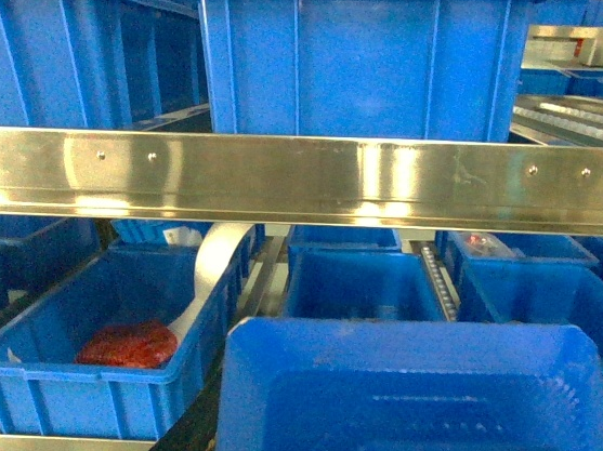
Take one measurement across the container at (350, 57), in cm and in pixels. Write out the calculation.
Physical span ≈ 31.6 cm
Opposite edges: (204, 54), (521, 61)
Apparent span = √((521 − 204)² + (61 − 54)²) = 317 px
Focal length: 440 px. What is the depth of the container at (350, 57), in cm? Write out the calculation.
Distance from the camera = focal length × physical span / apparent span = 440 × 31.6 / 317 = 43.9 cm
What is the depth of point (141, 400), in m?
0.71
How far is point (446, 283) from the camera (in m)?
1.38
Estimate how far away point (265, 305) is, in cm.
124.3
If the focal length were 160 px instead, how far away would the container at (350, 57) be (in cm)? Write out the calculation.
Distance from the camera = focal length × physical span / apparent span = 160 × 31.6 / 317 = 15.9 cm
